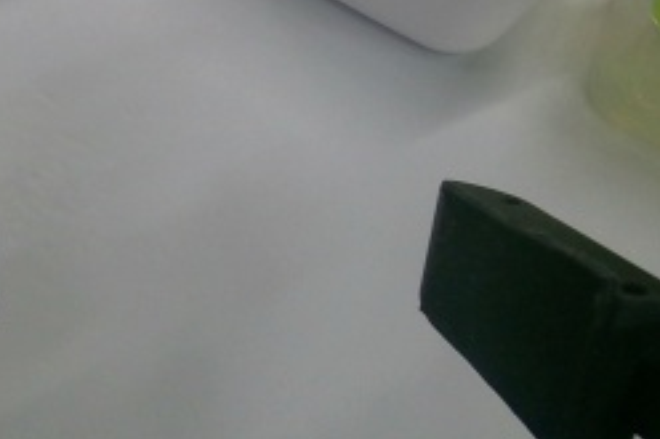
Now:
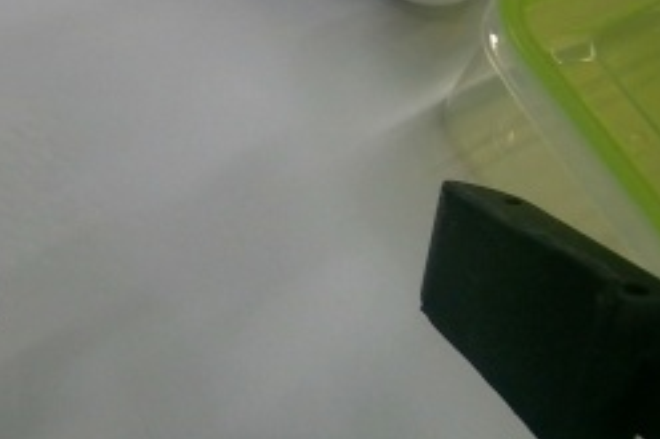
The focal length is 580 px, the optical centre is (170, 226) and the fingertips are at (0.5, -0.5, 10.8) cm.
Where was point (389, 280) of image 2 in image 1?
[402, 287]
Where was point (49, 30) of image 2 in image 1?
[104, 65]
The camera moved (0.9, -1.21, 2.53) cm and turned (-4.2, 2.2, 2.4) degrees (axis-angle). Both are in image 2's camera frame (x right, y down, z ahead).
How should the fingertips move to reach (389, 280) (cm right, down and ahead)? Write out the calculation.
Match in image 1: (402, 287)
Lens distortion: small
With the camera's turn undone = (402, 287) rotated by (4.2, -2.2, -2.4) degrees = (377, 235)
Parallax in y = 235 - 280 = -45 px
Pixels from centre = 235 - 226 = 9 px
Depth = (focal length * move down - pixels from centre * move ahead) / parallax = (580 * (-1.21) - 9 * 2.53) / (-45) = (-701.8 - 22.77) / (-45) = -724.57 / (-45) = 16.1 cm
Right of the camera = (x - centre x) * depth / focal length = (389 - 170) * 16.1 / 580 = 6.1 cm
Down from the camera = (y - centre y) * depth / focal length = (280 - 226) * 16.1 / 580 = 1.5 cm
From the fingertips = (right, down, depth) - fingertips = (6.1, 1.5, 16.1) - (0.5, -0.5, 10.8) = (5.6, 2.0, 5.3) cm
Would the fingertips close on that exact spot? no
